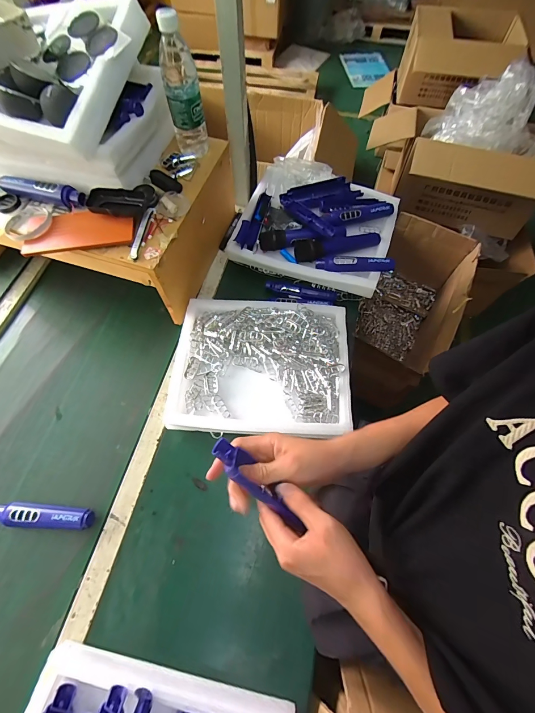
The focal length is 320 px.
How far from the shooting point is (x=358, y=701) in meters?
0.48

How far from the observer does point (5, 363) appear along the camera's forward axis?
2.362 feet

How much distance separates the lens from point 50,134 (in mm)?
483

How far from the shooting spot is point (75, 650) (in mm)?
495

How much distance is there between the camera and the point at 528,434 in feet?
0.84

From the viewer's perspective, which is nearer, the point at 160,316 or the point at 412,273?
the point at 160,316

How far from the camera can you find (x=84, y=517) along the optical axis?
573 millimetres

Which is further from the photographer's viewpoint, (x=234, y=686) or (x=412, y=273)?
(x=412, y=273)

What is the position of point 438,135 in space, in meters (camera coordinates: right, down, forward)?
(0.658, -0.853, 1.199)

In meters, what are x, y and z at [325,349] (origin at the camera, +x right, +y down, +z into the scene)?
(0.121, -0.016, 0.671)

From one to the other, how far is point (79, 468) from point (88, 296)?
402 mm

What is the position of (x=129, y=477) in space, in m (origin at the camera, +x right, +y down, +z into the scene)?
(-0.259, 0.225, 0.617)

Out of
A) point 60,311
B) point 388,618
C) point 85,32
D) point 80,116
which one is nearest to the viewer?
point 388,618

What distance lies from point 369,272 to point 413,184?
32.84 inches

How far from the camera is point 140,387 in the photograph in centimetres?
69.2

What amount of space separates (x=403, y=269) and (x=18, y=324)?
4.027ft

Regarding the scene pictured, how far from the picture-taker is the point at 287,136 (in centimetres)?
133.6

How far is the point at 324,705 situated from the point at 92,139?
932mm

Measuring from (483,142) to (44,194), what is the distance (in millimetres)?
1494

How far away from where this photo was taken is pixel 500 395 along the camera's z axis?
27.0 cm

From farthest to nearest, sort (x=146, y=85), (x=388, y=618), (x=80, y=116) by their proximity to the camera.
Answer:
(x=146, y=85) → (x=80, y=116) → (x=388, y=618)

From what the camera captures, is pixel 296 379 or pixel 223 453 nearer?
pixel 223 453

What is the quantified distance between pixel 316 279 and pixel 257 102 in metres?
0.96
